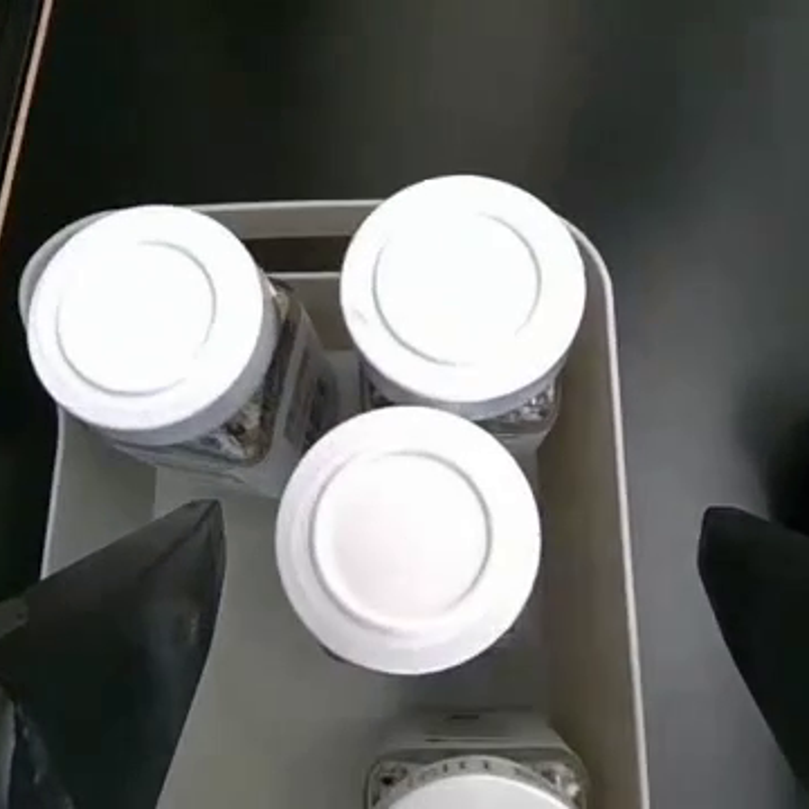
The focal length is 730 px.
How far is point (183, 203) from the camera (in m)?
0.28
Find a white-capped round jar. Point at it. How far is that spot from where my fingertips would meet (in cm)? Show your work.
Where the fingertips would meet: at (469, 536), depth ≈ 10.9 cm
White-capped round jar: at (405, 529), depth ≈ 12.4 cm
Ahead = object depth − fingertip depth = 12.4 − 10.9 = 1.5 cm
Right of the fingertips ≈ -0.9 cm
Down from the fingertips ≈ 0.1 cm
Distance = √(ahead² + right² + down²) = √(1.5² + (-0.9)² + 0.1²) = 1.8 cm
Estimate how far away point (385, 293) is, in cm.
13.4
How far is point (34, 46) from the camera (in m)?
0.30
